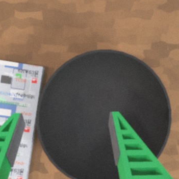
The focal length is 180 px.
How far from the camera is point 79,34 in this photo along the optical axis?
0.250 metres

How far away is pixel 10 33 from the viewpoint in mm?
238

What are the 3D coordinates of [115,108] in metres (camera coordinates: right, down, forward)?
(0.037, 0.027, 0.256)

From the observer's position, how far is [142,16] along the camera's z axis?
26.1 centimetres

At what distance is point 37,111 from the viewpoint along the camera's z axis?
19.8 cm

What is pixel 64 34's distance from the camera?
247 mm

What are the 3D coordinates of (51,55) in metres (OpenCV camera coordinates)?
(-0.054, -0.047, 0.246)

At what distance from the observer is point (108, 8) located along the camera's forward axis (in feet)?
0.834

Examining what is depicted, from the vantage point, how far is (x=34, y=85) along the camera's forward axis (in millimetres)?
229

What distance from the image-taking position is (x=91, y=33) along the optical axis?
0.827 feet

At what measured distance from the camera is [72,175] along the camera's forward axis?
0.679ft
